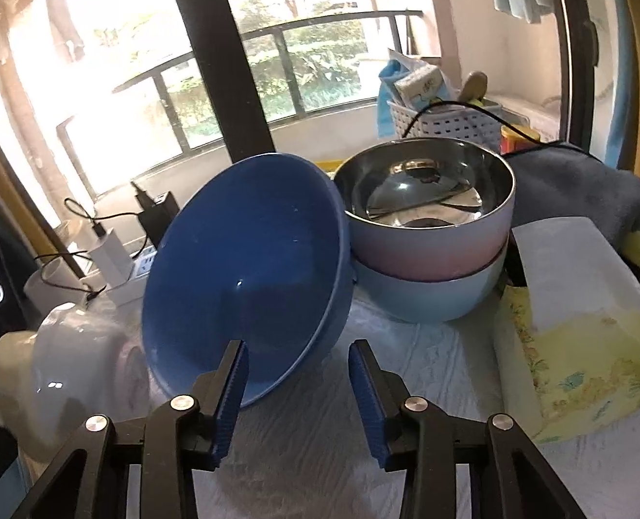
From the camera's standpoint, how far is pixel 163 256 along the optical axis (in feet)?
0.694

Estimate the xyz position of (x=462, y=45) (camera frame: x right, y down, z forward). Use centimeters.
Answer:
(98.4, -143.1, 144.9)

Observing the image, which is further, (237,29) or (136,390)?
(237,29)

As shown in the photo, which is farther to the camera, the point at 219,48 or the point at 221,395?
the point at 219,48

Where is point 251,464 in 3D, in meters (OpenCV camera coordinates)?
(-0.041, 0.130, 0.154)

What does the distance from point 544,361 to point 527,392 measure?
19 mm

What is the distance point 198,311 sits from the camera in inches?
8.60

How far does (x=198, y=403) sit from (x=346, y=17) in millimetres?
2061

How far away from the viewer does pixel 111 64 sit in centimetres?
115.9

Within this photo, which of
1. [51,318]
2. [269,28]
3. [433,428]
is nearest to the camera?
[433,428]

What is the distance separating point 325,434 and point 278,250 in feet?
0.450

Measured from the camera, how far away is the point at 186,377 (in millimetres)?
168

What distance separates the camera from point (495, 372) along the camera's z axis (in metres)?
0.163

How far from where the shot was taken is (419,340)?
0.200m

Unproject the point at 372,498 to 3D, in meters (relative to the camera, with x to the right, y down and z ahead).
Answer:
(0.032, 0.132, 0.125)

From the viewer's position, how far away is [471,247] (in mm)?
136

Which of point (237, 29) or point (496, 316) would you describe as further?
point (237, 29)

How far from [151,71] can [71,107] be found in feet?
1.954

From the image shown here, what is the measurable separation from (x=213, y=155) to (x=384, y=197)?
5.513 ft

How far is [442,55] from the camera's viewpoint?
1.501m

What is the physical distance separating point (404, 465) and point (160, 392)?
0.217m

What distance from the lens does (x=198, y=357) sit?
0.192 meters

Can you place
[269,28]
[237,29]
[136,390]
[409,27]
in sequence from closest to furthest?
1. [136,390]
2. [237,29]
3. [269,28]
4. [409,27]
